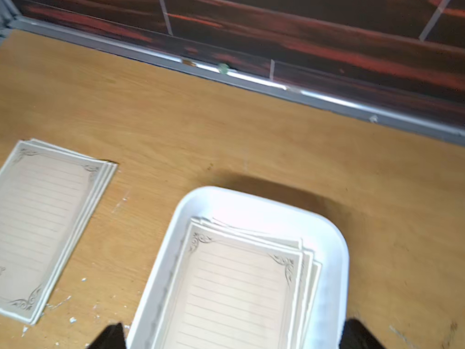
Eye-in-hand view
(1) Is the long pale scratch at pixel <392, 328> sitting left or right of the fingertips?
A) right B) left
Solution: A)
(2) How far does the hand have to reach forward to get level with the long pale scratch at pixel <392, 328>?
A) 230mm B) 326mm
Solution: A)
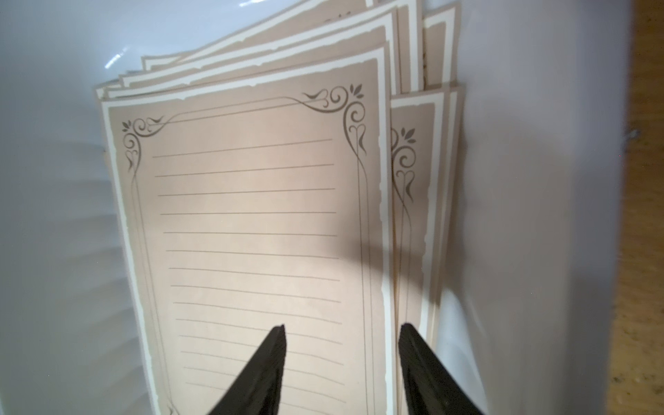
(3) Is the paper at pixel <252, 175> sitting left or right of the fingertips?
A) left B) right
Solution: A)
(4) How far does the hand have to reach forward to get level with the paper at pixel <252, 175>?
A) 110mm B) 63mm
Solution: B)
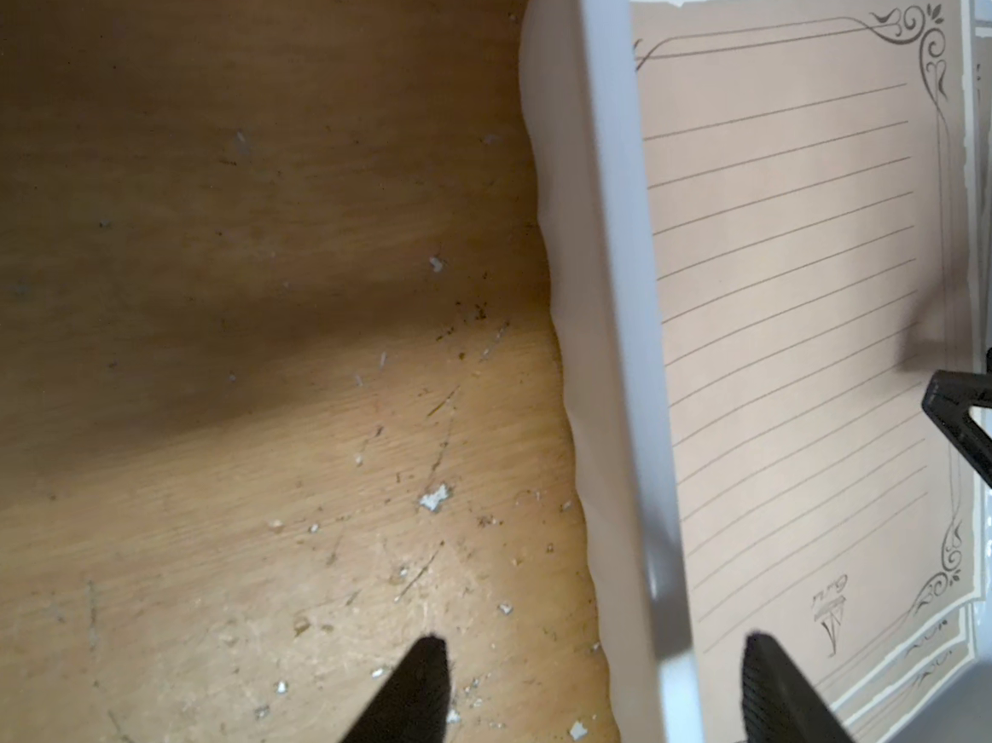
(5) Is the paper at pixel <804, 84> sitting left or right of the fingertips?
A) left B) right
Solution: B)
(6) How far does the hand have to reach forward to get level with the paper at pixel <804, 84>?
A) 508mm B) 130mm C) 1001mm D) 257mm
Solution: B)
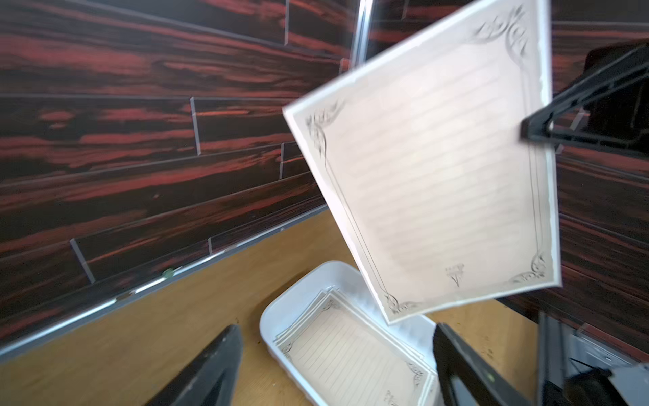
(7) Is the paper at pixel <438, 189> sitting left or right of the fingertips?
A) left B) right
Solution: B)
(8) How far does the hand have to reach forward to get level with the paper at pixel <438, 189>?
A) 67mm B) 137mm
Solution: B)
